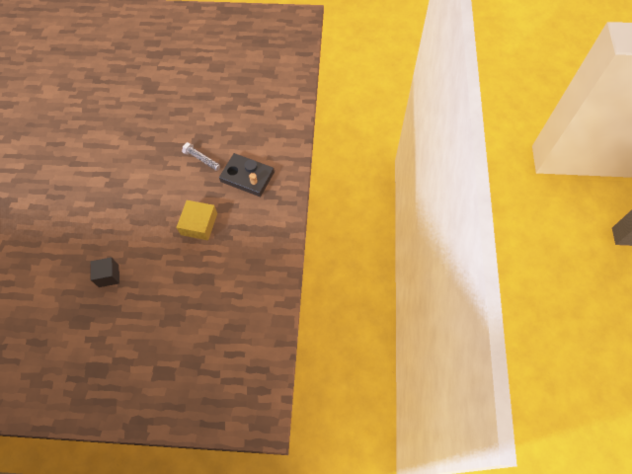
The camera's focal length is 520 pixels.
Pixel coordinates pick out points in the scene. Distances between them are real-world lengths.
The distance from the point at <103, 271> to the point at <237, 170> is 14.0 inches.
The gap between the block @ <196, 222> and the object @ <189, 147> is 3.9 inches.
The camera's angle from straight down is 26 deg.
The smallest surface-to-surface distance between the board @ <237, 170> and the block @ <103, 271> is 11.0 inches.
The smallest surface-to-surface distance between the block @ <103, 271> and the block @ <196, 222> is 5.4 inches.
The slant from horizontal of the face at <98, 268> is 0 deg.
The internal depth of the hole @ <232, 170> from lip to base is 0.7 inches.
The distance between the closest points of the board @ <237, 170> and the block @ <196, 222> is 2.9 inches.
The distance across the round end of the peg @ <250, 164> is 1.1 inches.
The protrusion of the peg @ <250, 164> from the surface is 0.4 inches.
